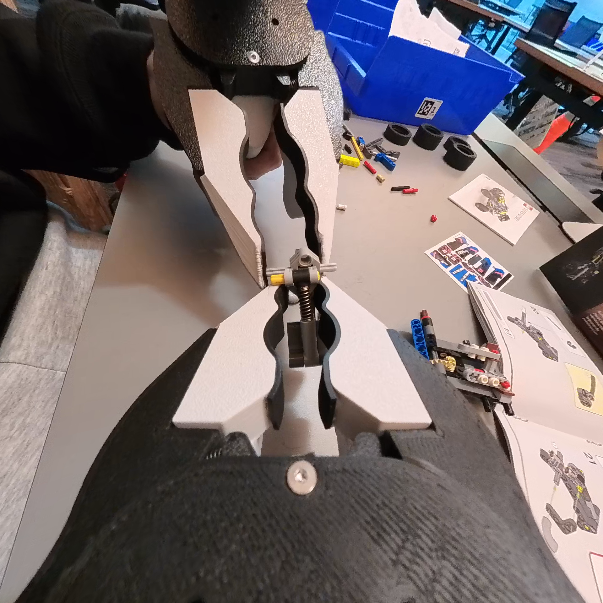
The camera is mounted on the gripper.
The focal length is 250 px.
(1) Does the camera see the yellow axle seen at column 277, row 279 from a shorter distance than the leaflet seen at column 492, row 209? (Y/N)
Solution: Y
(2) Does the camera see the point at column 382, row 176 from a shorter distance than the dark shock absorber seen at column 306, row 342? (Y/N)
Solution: N
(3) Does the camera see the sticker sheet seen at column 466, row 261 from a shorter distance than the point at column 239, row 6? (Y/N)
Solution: N
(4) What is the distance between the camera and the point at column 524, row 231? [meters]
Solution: 0.355m
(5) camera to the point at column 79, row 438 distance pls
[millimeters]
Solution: 126mm
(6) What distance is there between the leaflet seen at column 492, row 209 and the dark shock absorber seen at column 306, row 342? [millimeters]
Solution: 391mm
